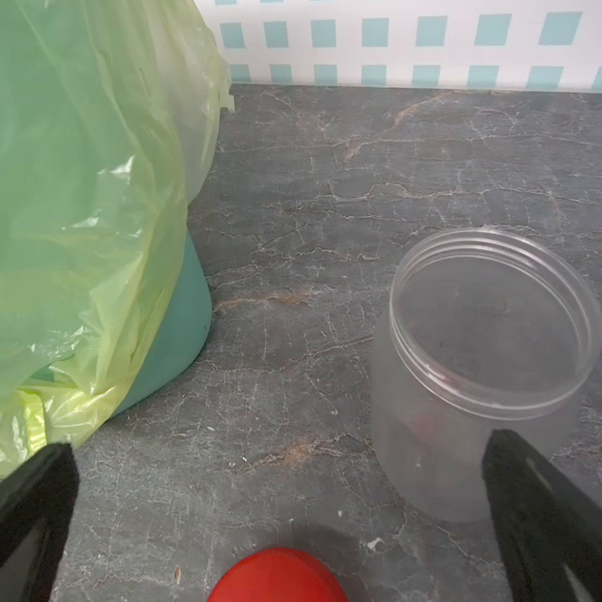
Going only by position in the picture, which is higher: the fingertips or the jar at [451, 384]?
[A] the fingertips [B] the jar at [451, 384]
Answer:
B
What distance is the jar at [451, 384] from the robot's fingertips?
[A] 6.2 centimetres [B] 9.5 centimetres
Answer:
A
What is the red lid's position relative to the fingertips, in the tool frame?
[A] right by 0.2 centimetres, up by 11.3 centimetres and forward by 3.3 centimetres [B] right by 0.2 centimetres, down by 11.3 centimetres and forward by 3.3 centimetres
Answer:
B
